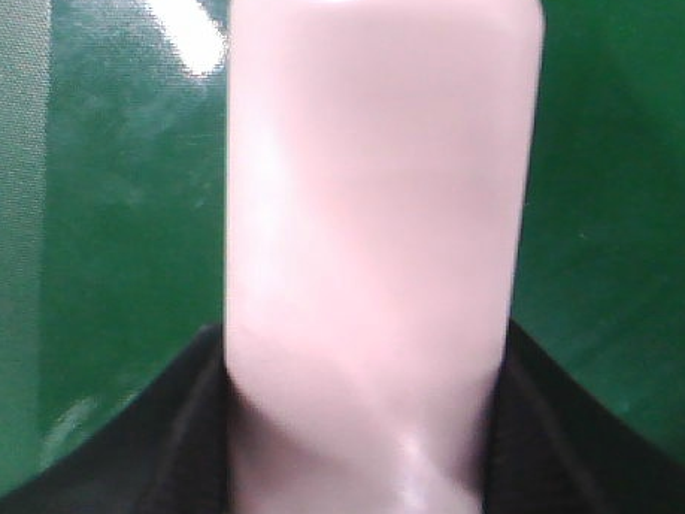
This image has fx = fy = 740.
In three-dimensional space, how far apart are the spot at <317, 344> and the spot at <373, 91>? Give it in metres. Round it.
0.04 metres
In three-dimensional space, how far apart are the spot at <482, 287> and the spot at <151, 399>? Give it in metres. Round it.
0.05 metres
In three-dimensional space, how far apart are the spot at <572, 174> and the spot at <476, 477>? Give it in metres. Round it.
0.15 metres
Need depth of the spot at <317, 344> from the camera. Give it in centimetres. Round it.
10 centimetres
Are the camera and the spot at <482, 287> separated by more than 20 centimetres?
nope
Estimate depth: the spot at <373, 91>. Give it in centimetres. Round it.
9 centimetres
